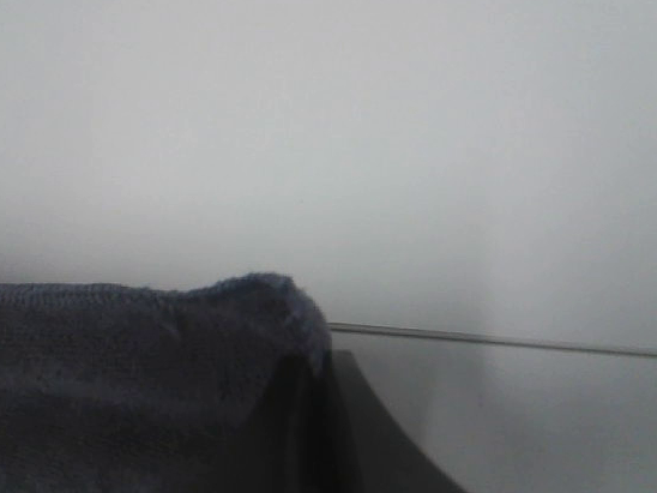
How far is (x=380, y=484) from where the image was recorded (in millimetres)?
74

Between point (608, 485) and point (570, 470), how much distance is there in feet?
0.035

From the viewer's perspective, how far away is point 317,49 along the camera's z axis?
250 mm

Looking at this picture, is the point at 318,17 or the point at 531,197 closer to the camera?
the point at 531,197

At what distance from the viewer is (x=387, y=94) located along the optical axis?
23.5cm

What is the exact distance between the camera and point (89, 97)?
0.269 meters

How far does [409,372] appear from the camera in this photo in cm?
20.3

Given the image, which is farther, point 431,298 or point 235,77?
point 235,77

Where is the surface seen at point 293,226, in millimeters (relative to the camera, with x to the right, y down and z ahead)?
(-13, -8, 222)

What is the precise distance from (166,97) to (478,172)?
5.40 inches

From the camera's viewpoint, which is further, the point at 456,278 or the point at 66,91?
the point at 66,91

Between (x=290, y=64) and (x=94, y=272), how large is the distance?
0.116 meters

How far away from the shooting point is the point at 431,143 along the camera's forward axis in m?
0.223

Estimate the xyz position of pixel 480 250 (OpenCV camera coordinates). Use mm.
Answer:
(51, 1, 203)

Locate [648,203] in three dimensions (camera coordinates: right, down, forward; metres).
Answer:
(0.102, -0.014, 0.197)

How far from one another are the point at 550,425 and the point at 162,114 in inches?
7.52

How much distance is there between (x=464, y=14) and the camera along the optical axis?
0.788 ft

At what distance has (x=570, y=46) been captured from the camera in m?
0.225

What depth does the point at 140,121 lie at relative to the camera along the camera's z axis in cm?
25.7

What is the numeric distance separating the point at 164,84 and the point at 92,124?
36mm

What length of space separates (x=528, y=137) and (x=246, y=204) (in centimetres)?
10.6
